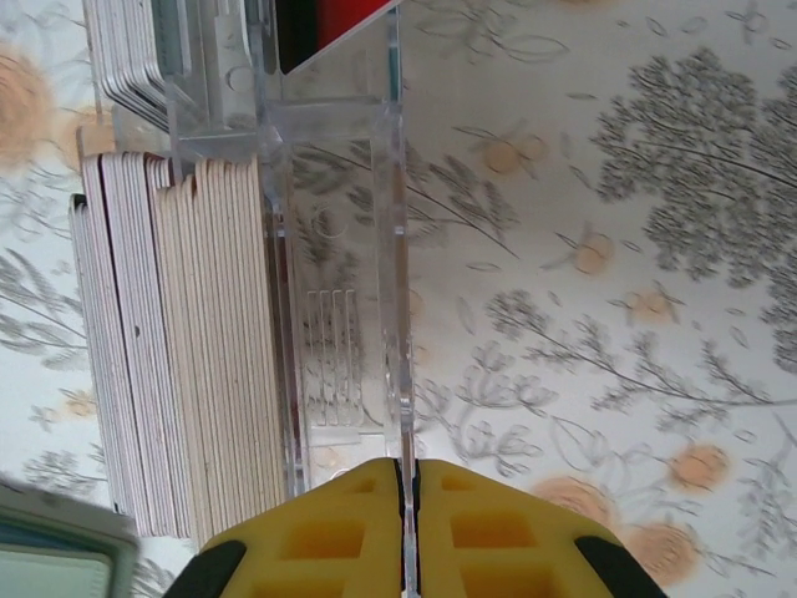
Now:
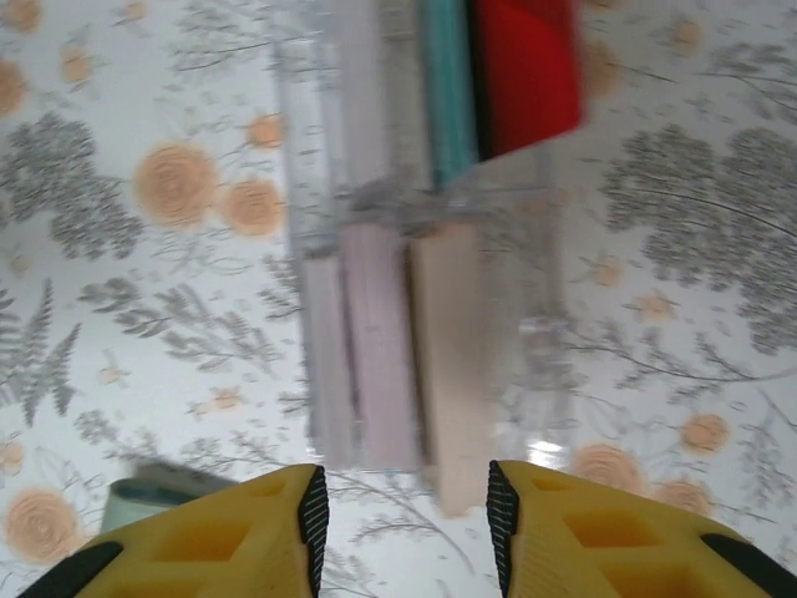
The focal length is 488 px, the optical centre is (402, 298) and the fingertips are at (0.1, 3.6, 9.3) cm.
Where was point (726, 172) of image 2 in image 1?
[770, 122]
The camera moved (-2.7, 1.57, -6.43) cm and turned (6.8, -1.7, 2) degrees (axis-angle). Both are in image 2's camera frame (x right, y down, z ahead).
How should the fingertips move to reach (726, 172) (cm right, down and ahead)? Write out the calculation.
Same point in image 1: (770, 122)
Lens distortion: small
Without the rotation = (770, 122) rotated by (-6.8, 1.7, -2) degrees = (774, 169)
Parallax in x = 774 − 726 = 48 px
Pixels from centre = 774 − 402 = 372 px
Depth = (focal length × move right − pixels from centre × move ahead) / parallax = (488 × (-2.7) − 372 × (-6.43)) / 48 = (-1317.6 − (-2391.96)) / 48 = 1074.36 / 48 = 22.4 cm
Right of the camera ≈ 15.1 cm
Down from the camera ≈ -5.8 cm
Offset = (right, down, depth) − fingertips = (15.1, -5.8, 22.4) − (0.1, 3.6, 9.3) = (15.0, -9.4, 13.1) cm
Between the fingers? no
